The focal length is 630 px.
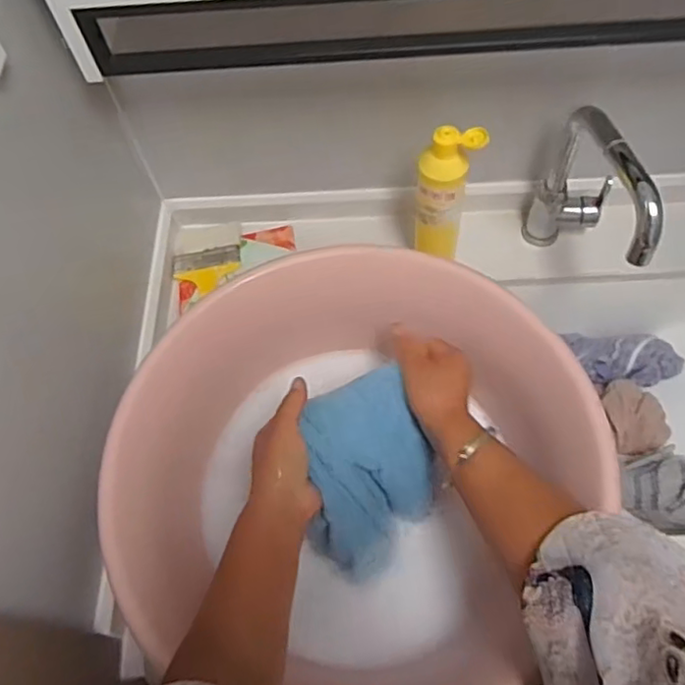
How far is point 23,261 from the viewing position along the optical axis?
1.705ft

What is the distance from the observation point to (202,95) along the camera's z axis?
0.83 m

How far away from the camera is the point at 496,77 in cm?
76.5

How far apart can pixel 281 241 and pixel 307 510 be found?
0.46 metres

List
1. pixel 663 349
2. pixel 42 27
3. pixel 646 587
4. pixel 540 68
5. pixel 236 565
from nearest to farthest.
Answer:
1. pixel 646 587
2. pixel 236 565
3. pixel 42 27
4. pixel 540 68
5. pixel 663 349

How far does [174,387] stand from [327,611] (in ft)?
0.84

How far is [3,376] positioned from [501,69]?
2.102 ft

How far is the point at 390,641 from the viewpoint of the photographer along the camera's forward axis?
607 mm

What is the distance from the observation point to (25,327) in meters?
0.52

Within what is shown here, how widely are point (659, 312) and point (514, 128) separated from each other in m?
0.35

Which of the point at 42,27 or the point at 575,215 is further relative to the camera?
the point at 575,215

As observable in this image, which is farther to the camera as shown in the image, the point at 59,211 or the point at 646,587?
the point at 59,211

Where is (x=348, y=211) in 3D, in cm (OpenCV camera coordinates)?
(0.8, -18.1, 86.4)

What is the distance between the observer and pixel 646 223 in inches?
22.94

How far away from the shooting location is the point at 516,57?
746 mm

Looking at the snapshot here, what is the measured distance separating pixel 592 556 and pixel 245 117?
70.5 centimetres

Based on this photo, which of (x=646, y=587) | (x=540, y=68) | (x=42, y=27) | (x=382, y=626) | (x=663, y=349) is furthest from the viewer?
(x=663, y=349)

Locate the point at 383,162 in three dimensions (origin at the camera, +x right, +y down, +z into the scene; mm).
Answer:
(57, -247, 859)

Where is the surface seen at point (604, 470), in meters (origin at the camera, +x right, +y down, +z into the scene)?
(0.215, 0.104, 0.513)

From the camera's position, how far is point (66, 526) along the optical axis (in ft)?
1.87

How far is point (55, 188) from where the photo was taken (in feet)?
1.88

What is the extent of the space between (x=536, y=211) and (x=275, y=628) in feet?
1.96

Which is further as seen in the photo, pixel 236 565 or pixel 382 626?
pixel 382 626
